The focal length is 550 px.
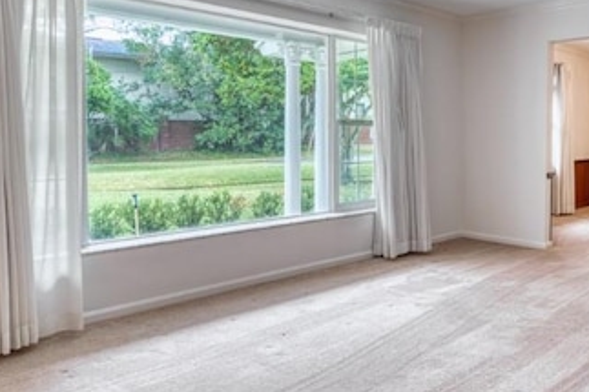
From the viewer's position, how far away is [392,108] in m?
5.26

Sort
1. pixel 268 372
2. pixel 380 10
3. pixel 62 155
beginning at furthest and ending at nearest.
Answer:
1. pixel 380 10
2. pixel 62 155
3. pixel 268 372

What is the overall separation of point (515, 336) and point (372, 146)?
2543 mm

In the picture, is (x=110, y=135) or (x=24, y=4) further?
(x=110, y=135)

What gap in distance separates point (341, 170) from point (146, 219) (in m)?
1.88

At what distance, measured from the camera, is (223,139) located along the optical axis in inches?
182

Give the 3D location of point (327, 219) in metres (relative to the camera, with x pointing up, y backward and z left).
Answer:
(-0.20, -5.06, -0.32)

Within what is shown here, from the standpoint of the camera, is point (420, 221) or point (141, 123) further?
point (420, 221)

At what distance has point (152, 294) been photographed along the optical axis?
4078 millimetres

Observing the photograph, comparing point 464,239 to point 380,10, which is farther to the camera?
point 464,239

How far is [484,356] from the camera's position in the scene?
117 inches

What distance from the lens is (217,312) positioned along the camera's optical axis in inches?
155

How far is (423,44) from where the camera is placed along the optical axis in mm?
5689

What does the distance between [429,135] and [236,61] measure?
7.75 ft

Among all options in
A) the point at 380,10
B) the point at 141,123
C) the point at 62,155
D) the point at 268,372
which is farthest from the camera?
the point at 380,10

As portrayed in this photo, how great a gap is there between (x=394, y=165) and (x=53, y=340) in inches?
125

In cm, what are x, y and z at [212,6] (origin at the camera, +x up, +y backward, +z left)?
(144, -417, 60)

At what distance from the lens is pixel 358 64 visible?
5.27 meters

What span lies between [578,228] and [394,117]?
129 inches

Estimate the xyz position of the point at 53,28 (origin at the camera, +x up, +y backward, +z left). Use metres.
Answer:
(1.01, -3.41, 1.40)

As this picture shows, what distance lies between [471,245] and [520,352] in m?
2.98

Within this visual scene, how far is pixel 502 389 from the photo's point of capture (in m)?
2.61

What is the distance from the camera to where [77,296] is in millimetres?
3646
